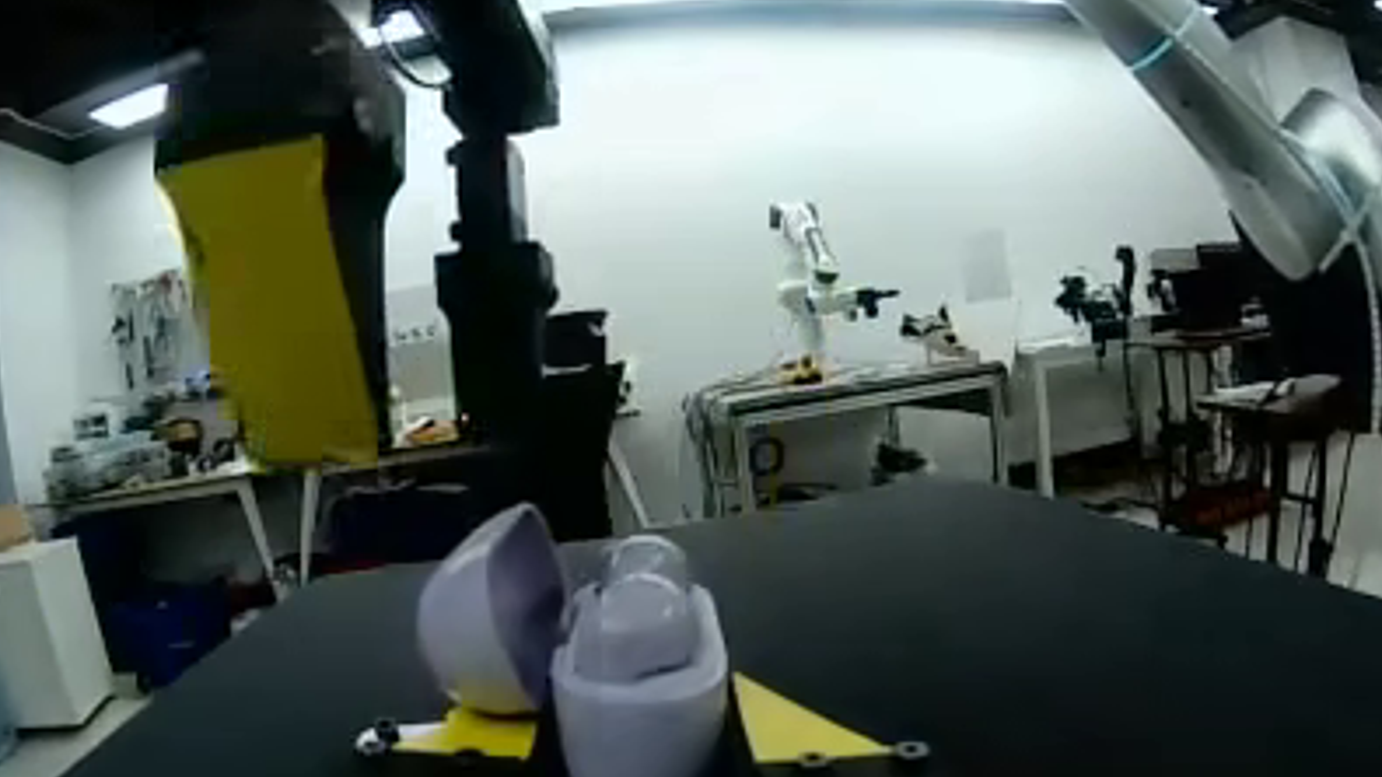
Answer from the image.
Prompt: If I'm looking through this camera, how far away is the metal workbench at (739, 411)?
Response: 2.318 m

